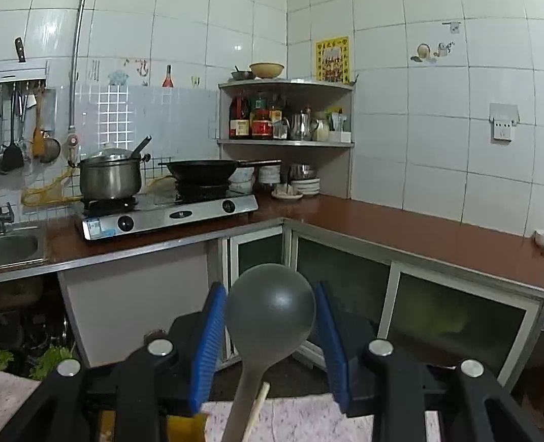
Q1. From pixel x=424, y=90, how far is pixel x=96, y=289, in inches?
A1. The distance is about 63.9 inches.

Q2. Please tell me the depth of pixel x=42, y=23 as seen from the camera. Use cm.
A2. Roughly 90.2 centimetres.

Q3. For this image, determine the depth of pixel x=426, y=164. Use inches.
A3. Roughly 54.3 inches.

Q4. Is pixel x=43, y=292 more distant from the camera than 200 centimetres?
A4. no

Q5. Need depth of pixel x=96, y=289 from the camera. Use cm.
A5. It's about 88.3 centimetres away.

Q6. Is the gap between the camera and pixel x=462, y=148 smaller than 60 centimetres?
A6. no

